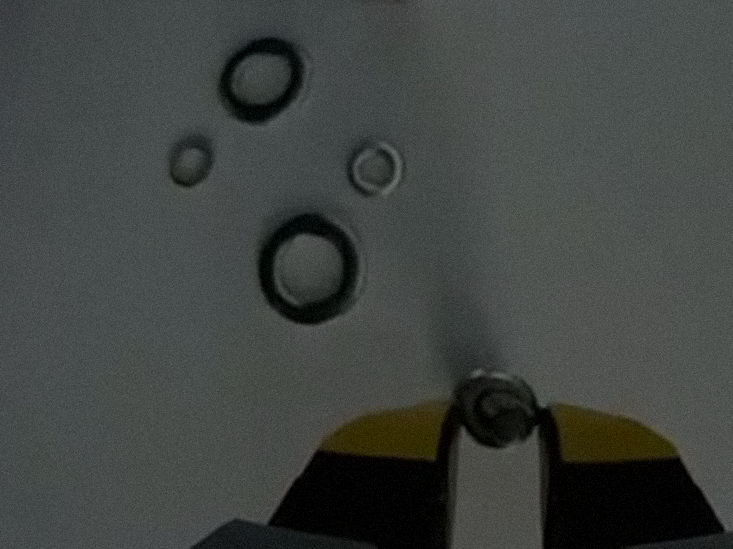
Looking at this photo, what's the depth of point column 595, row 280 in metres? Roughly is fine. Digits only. 0.16
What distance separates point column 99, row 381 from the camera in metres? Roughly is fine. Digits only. 0.17
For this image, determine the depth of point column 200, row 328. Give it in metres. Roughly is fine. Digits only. 0.17
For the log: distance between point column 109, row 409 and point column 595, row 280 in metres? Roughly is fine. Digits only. 0.17
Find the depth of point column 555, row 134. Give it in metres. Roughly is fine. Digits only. 0.17
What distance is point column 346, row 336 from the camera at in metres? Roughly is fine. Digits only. 0.16
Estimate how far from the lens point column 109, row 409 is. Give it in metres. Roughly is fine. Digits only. 0.17
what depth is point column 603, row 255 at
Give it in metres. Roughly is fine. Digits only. 0.16
